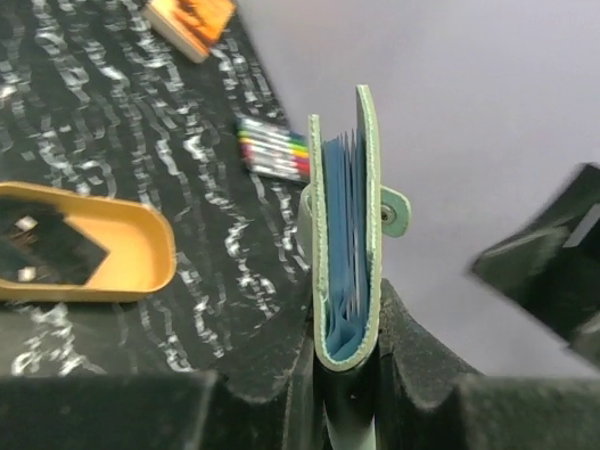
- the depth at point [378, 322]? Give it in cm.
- 9.8 cm
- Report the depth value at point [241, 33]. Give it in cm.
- 92.0 cm
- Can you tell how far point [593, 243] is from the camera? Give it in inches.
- 10.7 in
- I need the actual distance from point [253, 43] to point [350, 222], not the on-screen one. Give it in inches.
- 35.0 in
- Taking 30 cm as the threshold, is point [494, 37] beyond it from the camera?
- yes
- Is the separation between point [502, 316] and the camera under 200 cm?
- yes
